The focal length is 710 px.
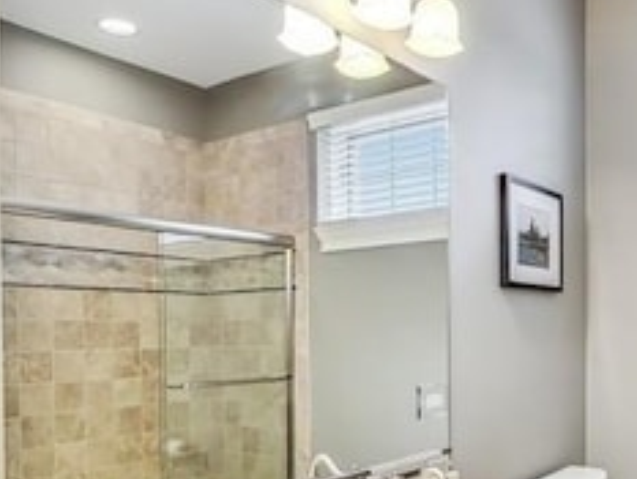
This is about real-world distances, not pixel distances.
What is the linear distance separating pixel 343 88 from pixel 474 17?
0.67 m

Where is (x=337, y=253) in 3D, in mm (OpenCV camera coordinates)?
(58, 41, 1719)

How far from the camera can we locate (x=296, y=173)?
161cm

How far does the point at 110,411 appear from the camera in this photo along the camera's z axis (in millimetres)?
1222

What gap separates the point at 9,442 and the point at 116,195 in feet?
1.41

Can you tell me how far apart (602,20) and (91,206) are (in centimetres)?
227

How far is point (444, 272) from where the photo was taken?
1.98 m

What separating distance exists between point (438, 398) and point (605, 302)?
108cm

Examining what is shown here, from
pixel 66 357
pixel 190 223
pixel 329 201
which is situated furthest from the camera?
pixel 329 201

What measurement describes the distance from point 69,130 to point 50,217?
0.15 metres

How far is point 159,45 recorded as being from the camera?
1417mm

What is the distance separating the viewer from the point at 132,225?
131 cm

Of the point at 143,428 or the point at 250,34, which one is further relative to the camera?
the point at 250,34

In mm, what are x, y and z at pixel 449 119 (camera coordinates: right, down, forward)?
(385, -327, 2049)

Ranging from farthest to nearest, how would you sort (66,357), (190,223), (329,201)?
(329,201)
(190,223)
(66,357)

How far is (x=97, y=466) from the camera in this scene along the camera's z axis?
119cm

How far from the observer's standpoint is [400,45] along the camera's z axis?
1.92 m

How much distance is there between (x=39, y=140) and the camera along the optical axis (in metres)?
1.21

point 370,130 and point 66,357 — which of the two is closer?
point 66,357

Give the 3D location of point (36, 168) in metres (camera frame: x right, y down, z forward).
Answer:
(-0.41, -0.09, 1.20)

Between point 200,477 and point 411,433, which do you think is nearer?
point 200,477

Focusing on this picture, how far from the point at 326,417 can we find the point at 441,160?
2.65 feet

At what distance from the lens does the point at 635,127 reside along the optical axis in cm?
264
